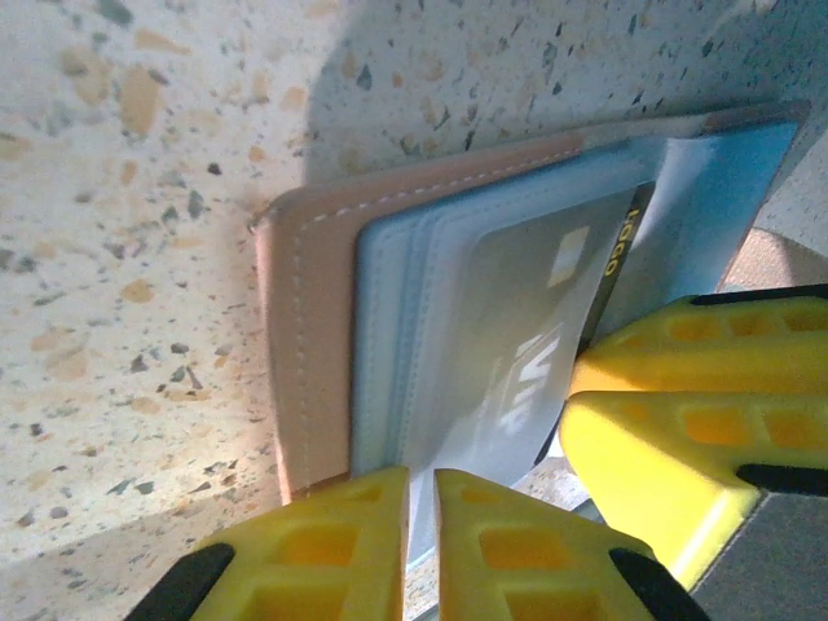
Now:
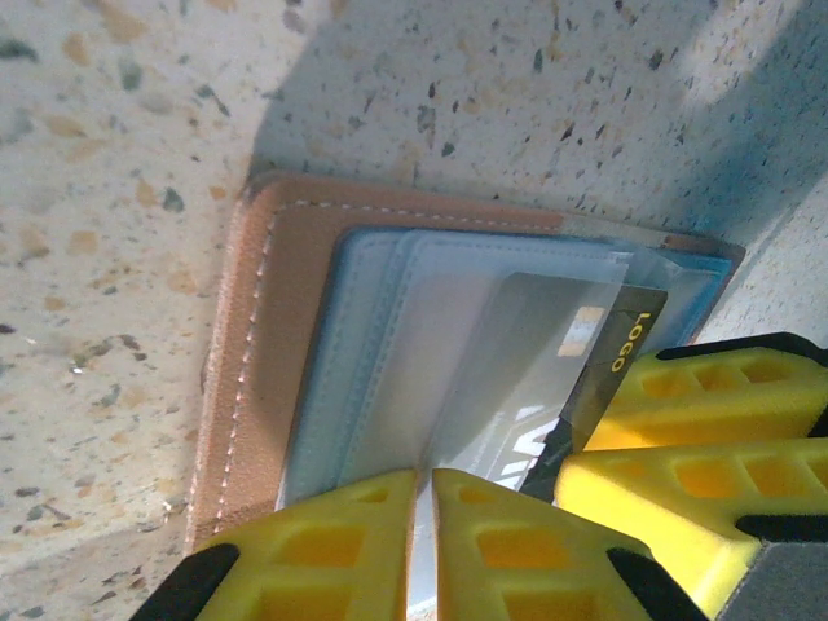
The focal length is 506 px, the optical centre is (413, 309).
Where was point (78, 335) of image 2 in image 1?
[263, 192]
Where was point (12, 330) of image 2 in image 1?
[218, 172]
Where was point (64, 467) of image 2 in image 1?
[212, 330]
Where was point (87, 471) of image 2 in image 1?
[228, 340]
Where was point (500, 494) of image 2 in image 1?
on the gripper
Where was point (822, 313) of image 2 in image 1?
hidden
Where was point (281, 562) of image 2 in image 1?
on the gripper
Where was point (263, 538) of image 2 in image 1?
on the gripper
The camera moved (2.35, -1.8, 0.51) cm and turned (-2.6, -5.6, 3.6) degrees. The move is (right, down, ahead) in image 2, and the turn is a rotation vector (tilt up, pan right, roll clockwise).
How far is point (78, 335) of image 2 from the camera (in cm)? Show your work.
Same point in image 1: (263, 192)
Lens distortion: small
With the camera's turn undone = (263, 192) rotated by (2.6, 5.6, -3.6) degrees = (306, 179)
Parallax in x = 306 - 78 = 228 px
Pixels from centre = 306 - 413 = -107 px
Depth = (focal length · move right - pixels from centre · move ahead) / parallax = (506 · 2.35 - (-107) · 0.51) / 228 = (1189.1 - (-54.57)) / 228 = 1243.67 / 228 = 5.5 cm
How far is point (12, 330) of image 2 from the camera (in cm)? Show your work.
Same point in image 1: (218, 172)
Lens distortion: small
With the camera's turn undone = (218, 172) rotated by (2.6, 5.6, -3.6) degrees = (262, 163)
Parallax in x = 262 - 12 = 250 px
Pixels from centre = 262 - 413 = -151 px
Depth = (focal length · move right - pixels from centre · move ahead) / parallax = (506 · 2.35 - (-151) · 0.51) / 250 = (1189.1 - (-77.01)) / 250 = 1266.11 / 250 = 5.1 cm
